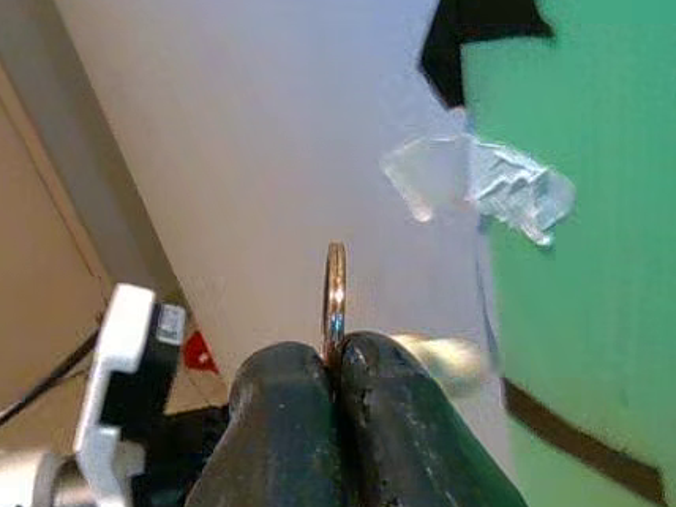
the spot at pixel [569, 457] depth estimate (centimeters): 19.4
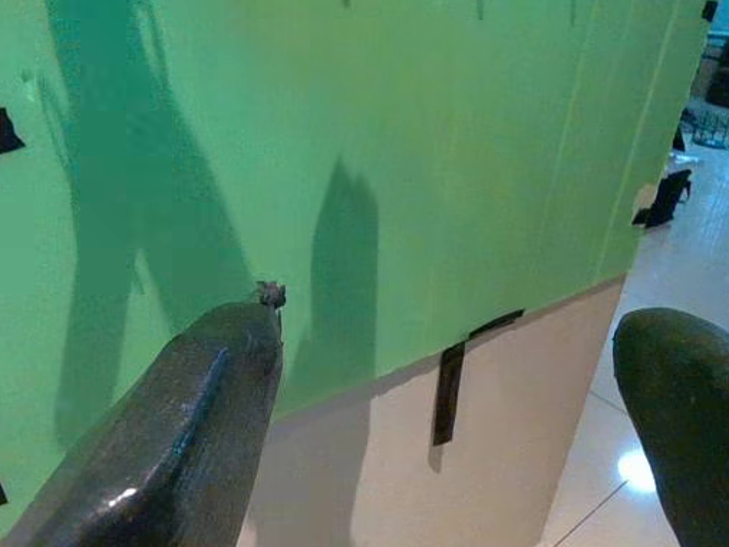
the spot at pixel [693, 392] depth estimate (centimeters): 7.5
